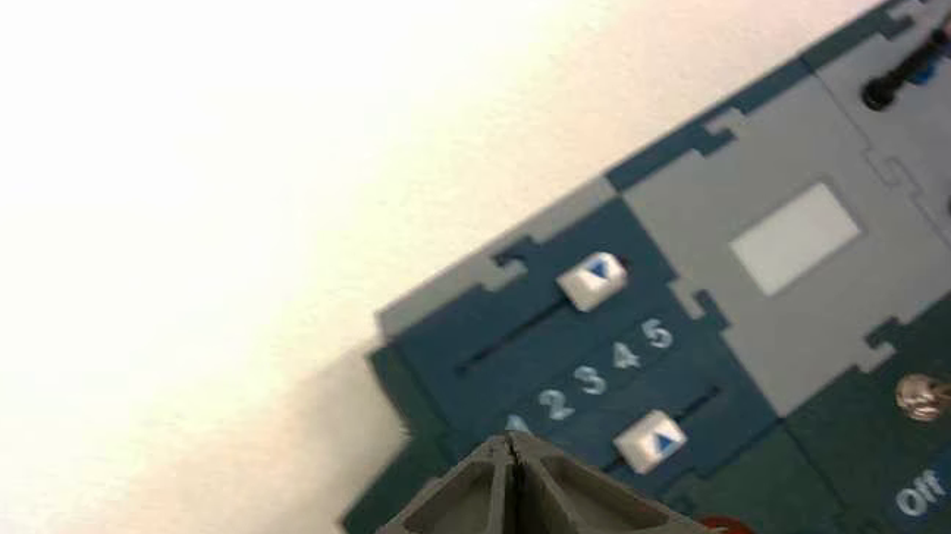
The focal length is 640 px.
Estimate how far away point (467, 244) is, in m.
0.23
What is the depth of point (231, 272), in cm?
22.4
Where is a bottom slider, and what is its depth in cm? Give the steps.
Position in the image: (650, 443)
Opposite edges: (625, 459), (676, 422)
Size in pixels = sqrt((676 - 625)^2 + (459 - 422)^2) = 63 px
Actual size ≈ 2.0 cm
Depth = focal length * actual size / size in pixels = 640 * 2.0 / 63 = 20.3 cm
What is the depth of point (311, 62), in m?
0.24
